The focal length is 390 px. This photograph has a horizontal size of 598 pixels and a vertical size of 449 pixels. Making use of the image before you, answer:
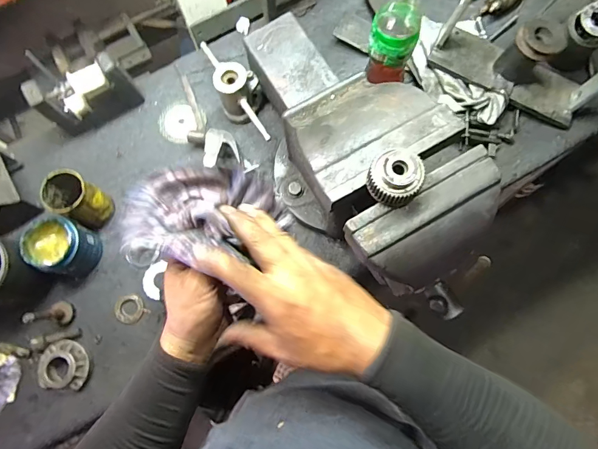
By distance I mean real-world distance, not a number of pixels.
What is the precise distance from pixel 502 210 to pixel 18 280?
5.159 ft

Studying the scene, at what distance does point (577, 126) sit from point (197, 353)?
831mm

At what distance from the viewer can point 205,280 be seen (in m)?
0.378

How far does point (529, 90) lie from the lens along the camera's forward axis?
0.793 metres

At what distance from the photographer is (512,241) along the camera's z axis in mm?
1526

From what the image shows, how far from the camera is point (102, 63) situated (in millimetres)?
694

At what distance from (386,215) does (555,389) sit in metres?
1.341

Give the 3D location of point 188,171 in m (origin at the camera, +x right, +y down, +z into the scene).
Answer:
(-0.107, -0.052, 0.379)

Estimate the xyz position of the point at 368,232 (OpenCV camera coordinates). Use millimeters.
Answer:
(83, 9, 466)

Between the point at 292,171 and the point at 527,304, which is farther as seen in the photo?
the point at 527,304

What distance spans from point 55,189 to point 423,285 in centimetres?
64.1

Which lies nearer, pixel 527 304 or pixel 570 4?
pixel 570 4

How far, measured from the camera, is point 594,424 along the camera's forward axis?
139.2 centimetres

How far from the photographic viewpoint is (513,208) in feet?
5.063

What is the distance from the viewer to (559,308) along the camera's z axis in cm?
143.9

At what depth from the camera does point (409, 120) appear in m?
0.504

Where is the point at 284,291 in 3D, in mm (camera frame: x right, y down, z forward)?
(-12, 54, 320)

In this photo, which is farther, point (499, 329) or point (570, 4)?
point (499, 329)

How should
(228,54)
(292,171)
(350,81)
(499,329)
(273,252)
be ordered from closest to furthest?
(273,252), (350,81), (292,171), (228,54), (499,329)

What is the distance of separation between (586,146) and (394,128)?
1.451m

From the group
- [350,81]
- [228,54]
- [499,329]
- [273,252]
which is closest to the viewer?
[273,252]

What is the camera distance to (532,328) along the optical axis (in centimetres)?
143.6

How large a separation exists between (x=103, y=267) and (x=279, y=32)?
21.40 inches
